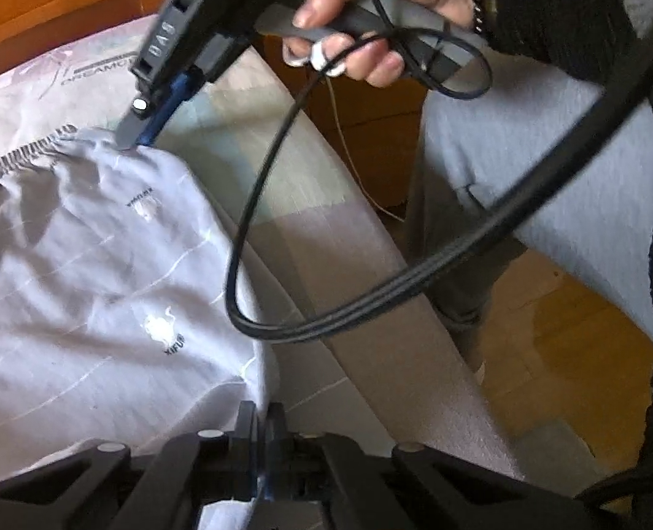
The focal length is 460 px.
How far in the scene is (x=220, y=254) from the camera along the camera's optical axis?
0.230 meters

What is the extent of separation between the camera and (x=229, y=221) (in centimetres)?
25.8

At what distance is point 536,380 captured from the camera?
74.0cm

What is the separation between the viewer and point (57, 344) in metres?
0.201

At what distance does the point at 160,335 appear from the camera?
20.6cm

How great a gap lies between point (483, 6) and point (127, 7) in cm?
54.1

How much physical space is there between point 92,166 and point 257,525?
259mm

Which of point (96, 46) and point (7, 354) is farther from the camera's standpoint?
point (96, 46)

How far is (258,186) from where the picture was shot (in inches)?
11.02

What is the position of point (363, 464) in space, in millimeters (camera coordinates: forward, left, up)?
(88, -8, -41)

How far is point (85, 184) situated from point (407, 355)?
0.237 metres

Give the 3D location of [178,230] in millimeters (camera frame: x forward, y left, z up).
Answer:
(248, 83, 20)

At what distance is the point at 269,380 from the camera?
18.2cm

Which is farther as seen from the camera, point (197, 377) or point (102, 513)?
point (197, 377)

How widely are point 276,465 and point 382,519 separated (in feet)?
0.131

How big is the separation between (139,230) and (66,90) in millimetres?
275

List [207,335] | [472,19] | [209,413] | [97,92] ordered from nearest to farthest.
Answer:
[209,413]
[207,335]
[472,19]
[97,92]

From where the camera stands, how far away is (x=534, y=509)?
0.066 m

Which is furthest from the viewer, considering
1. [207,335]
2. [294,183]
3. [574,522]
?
[294,183]

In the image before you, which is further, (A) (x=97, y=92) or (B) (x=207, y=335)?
(A) (x=97, y=92)

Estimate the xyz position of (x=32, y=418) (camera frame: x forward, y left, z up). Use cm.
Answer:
(17.3, 13.6, -7.0)

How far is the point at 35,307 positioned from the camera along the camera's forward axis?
0.218m

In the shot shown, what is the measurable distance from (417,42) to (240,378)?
0.200 metres
